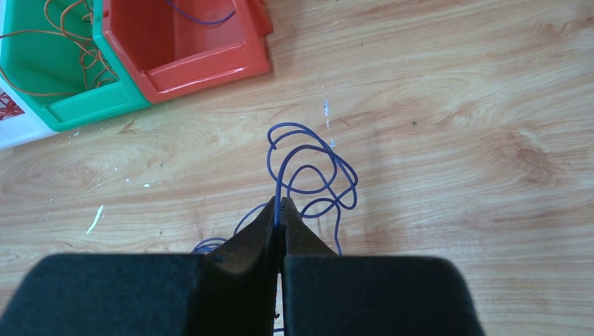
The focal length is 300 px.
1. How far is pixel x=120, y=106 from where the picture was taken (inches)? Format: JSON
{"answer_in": 11.1}
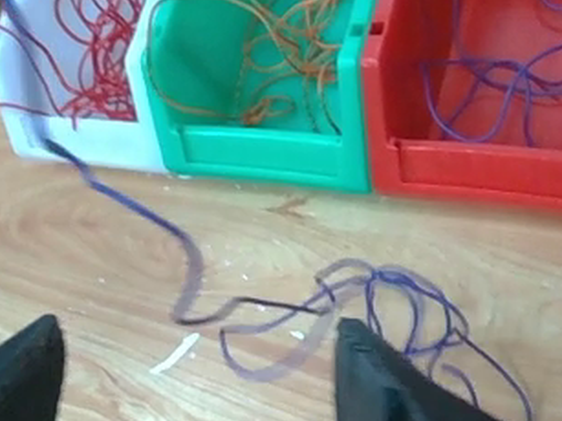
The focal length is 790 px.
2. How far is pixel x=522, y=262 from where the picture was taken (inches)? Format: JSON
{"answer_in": 14.3}
